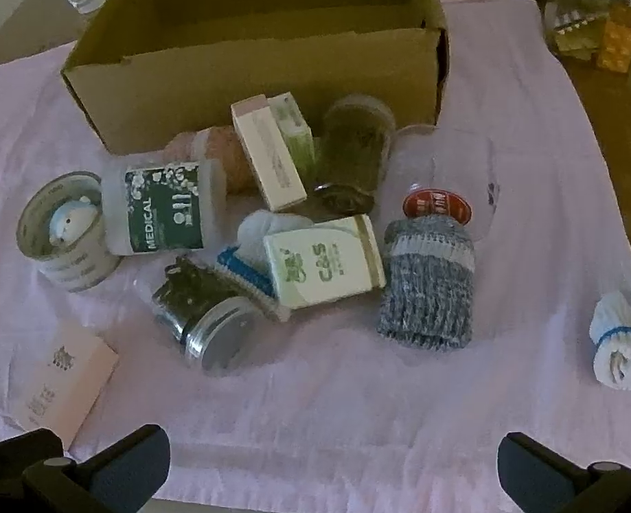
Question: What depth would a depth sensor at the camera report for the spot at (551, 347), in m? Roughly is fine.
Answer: Roughly 0.29 m.

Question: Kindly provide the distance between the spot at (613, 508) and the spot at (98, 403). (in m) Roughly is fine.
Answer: roughly 0.32 m

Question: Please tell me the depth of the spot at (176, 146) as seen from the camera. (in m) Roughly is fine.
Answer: 0.39 m from the camera.

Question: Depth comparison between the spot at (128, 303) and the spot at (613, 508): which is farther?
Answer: The spot at (128, 303), I'd say.

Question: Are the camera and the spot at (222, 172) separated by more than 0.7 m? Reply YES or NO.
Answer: NO

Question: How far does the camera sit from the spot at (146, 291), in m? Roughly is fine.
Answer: That's 0.35 m.

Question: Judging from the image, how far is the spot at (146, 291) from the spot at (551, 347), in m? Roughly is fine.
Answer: About 0.28 m apart.

